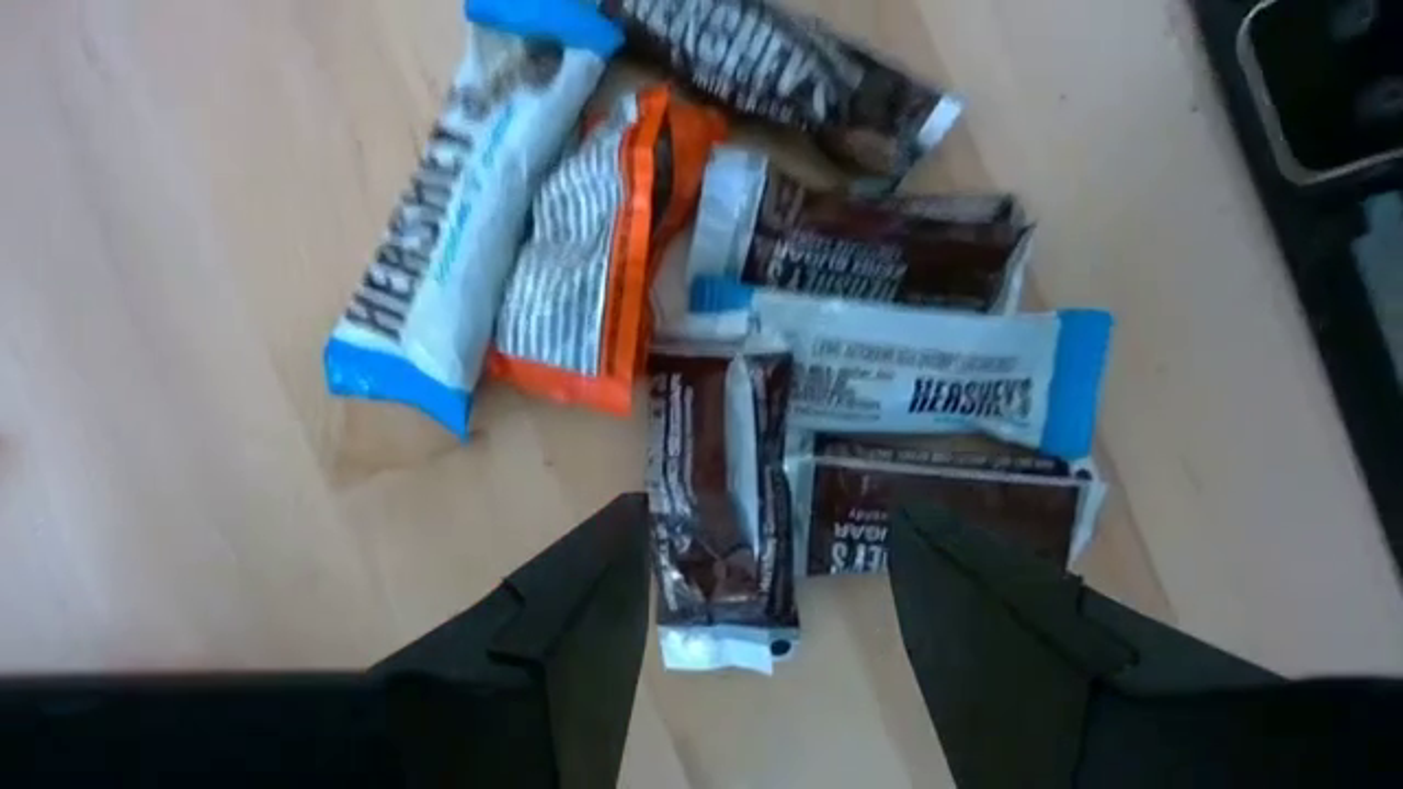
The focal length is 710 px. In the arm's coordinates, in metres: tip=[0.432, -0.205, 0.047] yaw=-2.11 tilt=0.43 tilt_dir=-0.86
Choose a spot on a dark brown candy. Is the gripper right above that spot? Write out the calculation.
Dark brown candy: pixel (717, 502)
Going straight down, the gripper lands at: (737, 507)
Gap right in the picture ~ -0.003 m
Gap up in the picture ~ 0.002 m
Picture right, in the arm's axes = (cos(yaw), sin(yaw)) = (cos(-2.11), sin(-2.11)) = (-0.513, -0.858)
Picture up, in the arm's axes = (-sin(yaw), cos(yaw)) = (0.858, -0.513)
Move = gap right * picture right + gap up * picture up = -0.003 * (-0.513, -0.858) + 0.002 * (0.858, -0.513) = (0.003, 0.002) m
Goal = tip + move = (0.432, -0.205) + (0.003, 0.002) = (0.435, -0.203) m
Distance to move = sqrt(0.003**2 + 0.002**2) = 0.004 m
Lined up (within 0.02 m)? 0.004 < 0.02, so yes
